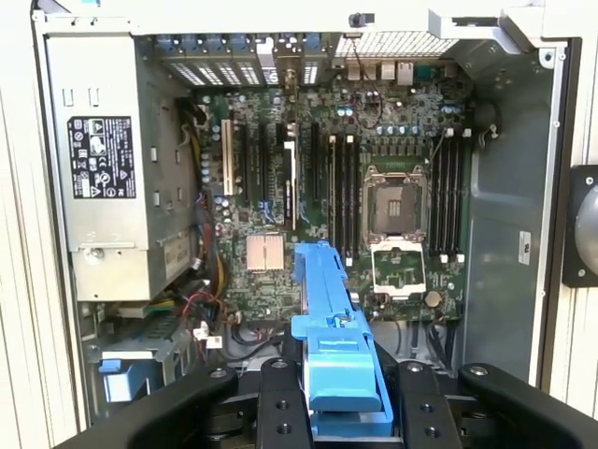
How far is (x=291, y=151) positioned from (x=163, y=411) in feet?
1.01

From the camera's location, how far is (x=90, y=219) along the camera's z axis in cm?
30.3

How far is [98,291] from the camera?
0.31 metres

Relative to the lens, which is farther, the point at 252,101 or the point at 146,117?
the point at 252,101

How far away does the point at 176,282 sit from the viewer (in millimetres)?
409

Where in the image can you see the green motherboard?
(280, 187)

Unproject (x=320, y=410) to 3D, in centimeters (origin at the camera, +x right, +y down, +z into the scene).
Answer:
(0.6, 5.1, 10.5)

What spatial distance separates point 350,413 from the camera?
107 millimetres

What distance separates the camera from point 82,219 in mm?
303

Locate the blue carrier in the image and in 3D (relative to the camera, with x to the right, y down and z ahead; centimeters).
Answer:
(331, 346), at (1.0, 3.7, 11.8)

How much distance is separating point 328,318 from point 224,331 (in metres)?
0.36

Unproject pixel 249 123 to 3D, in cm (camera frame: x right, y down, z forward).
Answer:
(-5.8, -12.5, 44.0)

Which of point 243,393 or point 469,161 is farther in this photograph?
point 469,161

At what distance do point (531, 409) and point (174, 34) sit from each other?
0.33 metres

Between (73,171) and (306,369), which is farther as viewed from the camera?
(73,171)

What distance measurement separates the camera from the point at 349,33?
0.29 m

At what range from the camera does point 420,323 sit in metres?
0.49

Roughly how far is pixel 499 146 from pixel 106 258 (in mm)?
402

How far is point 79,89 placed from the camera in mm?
287
